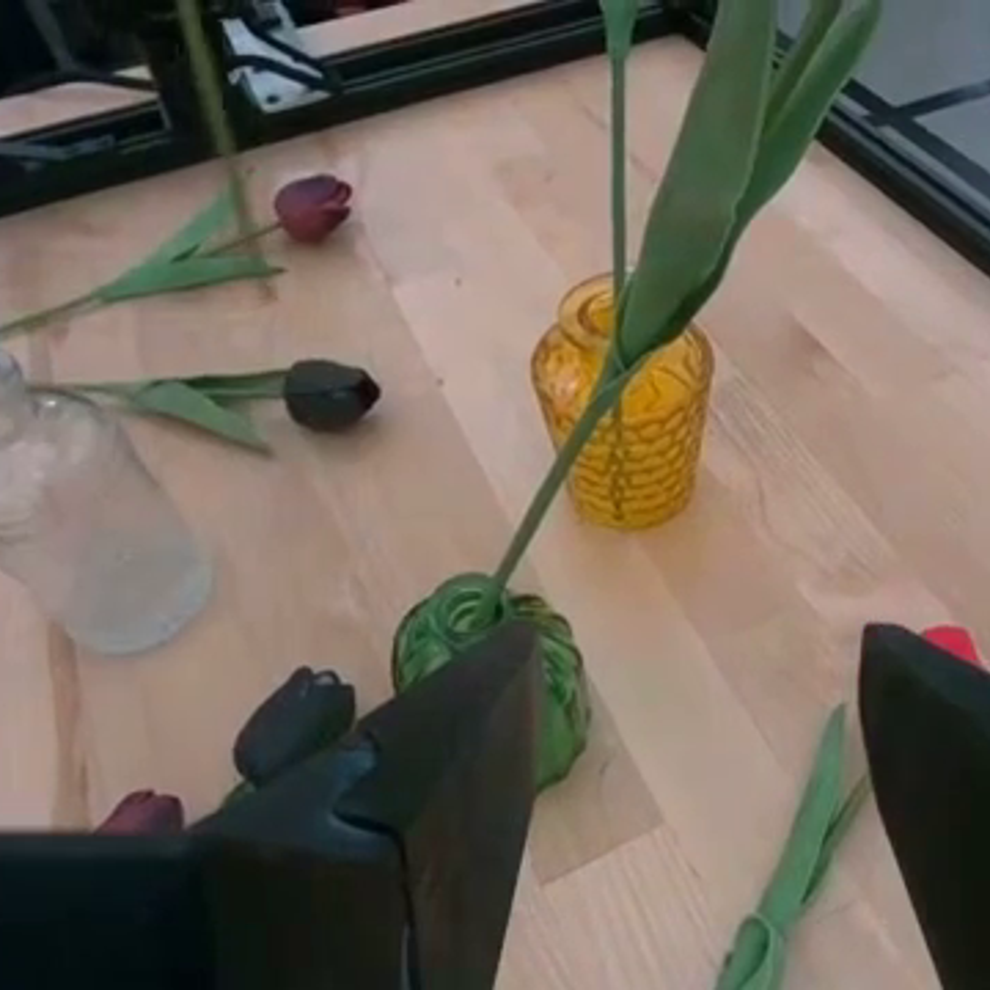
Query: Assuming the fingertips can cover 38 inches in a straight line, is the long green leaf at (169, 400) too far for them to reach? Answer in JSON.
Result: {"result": false}
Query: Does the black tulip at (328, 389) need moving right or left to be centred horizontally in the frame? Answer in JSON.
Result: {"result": "right"}
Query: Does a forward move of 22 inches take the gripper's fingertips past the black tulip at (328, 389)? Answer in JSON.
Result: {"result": true}
